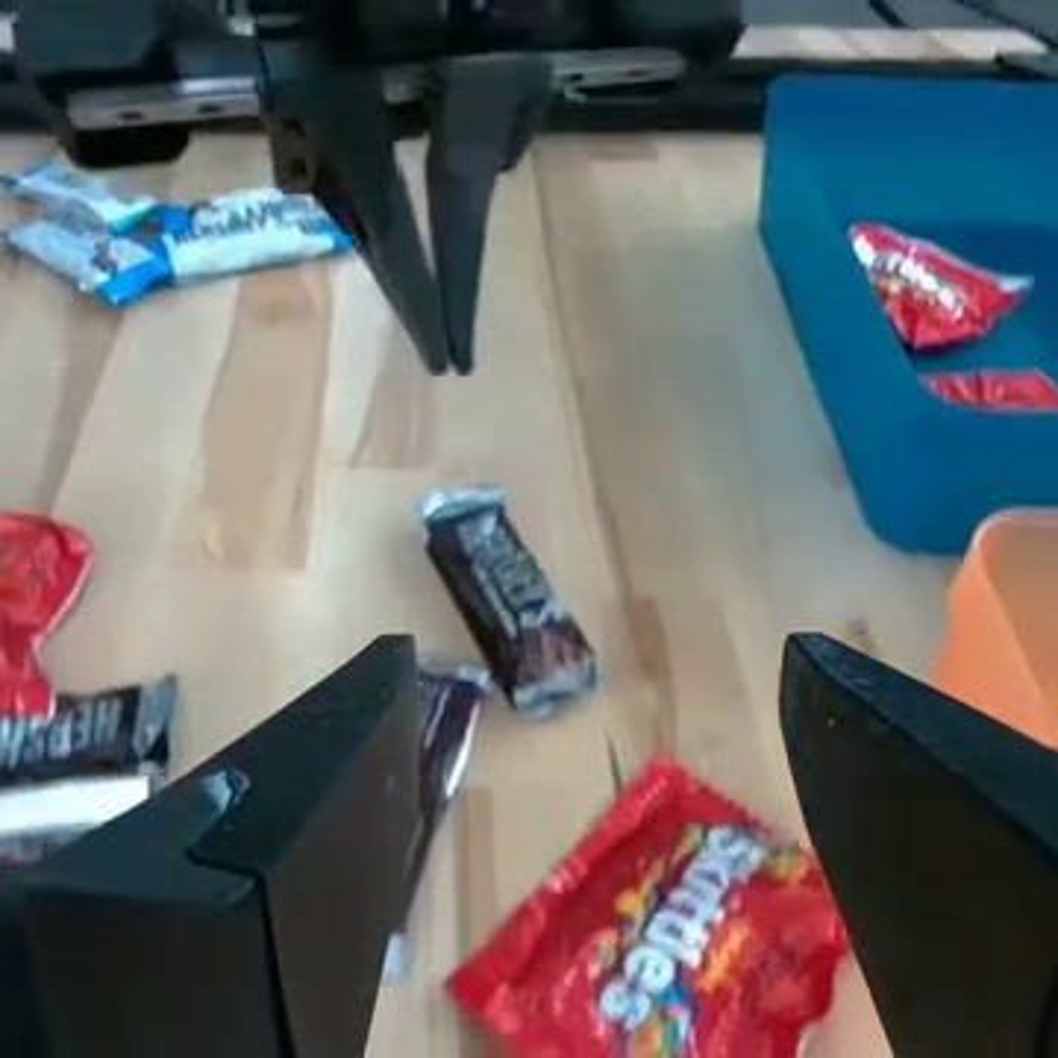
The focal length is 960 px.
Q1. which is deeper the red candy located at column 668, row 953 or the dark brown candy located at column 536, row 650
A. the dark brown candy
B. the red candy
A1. A.

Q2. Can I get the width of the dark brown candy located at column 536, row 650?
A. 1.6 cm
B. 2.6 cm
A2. B.

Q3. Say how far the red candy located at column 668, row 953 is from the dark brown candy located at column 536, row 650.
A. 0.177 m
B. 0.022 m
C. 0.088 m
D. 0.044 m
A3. C.

